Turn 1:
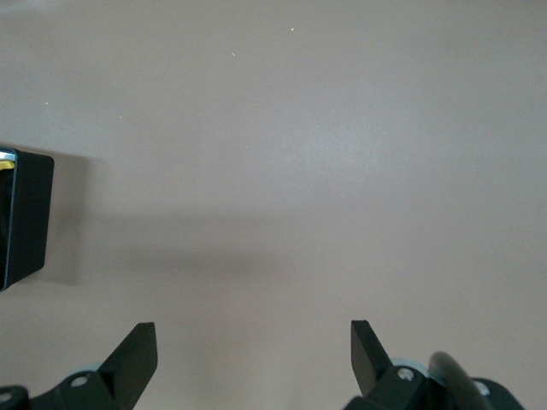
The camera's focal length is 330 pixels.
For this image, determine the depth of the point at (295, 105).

603 mm.

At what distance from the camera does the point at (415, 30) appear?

584 mm.

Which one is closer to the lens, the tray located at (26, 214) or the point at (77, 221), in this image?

The tray located at (26, 214).

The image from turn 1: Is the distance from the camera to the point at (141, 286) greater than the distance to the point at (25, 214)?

Yes.

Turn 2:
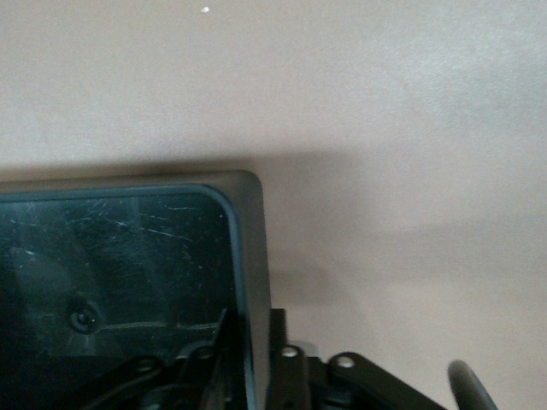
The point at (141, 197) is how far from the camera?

203 mm.

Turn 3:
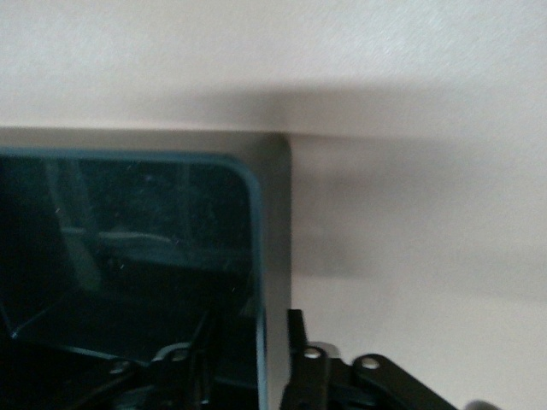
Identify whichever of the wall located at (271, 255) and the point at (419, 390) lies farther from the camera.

The wall located at (271, 255).

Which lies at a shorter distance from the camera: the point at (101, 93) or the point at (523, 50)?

The point at (523, 50).

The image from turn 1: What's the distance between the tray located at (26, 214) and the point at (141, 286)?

232 mm.

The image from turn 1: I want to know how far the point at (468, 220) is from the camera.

618 mm.

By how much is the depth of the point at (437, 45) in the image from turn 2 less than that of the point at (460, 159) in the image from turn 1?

426 mm.

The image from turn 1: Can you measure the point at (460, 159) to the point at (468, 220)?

115 mm.

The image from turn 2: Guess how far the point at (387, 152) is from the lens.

199 mm.

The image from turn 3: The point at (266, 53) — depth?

185 mm.

